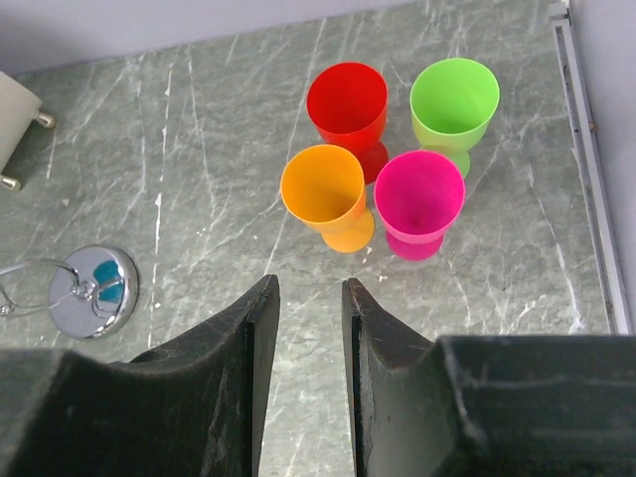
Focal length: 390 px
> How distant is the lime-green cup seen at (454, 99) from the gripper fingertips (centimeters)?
35.7 cm
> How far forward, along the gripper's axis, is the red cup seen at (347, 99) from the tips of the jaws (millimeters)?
325 mm
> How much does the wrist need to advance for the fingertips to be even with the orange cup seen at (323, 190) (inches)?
9.7 in
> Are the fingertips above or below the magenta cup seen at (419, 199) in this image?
Below
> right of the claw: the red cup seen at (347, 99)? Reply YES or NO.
YES
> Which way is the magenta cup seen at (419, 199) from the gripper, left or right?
Right
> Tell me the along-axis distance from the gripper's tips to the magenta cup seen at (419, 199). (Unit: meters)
0.228 m
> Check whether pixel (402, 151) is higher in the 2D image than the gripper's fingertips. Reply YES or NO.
YES
